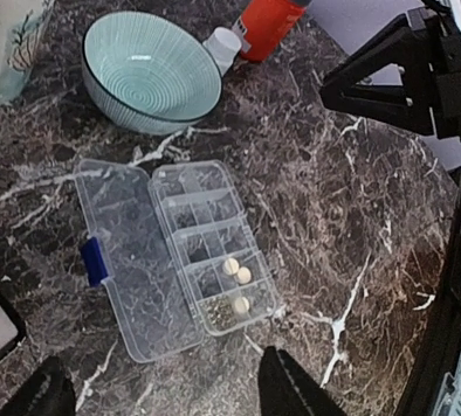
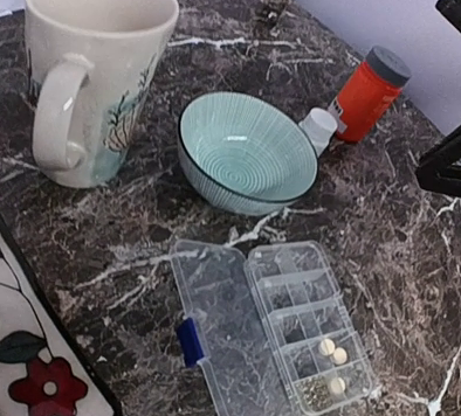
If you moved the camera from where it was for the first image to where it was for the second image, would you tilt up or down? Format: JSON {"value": "up"}
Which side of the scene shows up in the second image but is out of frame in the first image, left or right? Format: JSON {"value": "left"}
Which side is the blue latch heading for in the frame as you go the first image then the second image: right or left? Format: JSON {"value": "right"}
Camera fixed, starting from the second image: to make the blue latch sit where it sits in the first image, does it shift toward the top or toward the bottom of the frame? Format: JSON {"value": "toward the top"}
